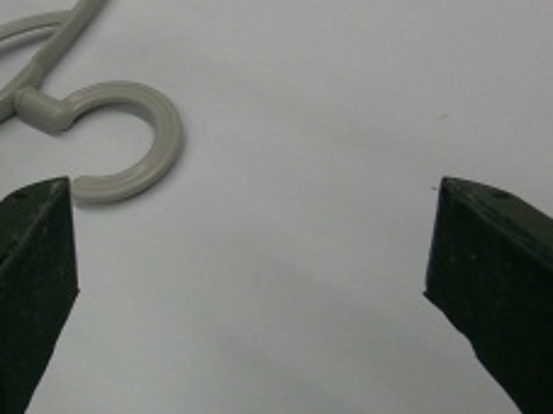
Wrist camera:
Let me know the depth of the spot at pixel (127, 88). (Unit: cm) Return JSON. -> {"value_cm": 23}
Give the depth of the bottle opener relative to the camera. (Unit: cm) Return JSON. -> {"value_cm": null}
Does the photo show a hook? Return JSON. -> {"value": true}
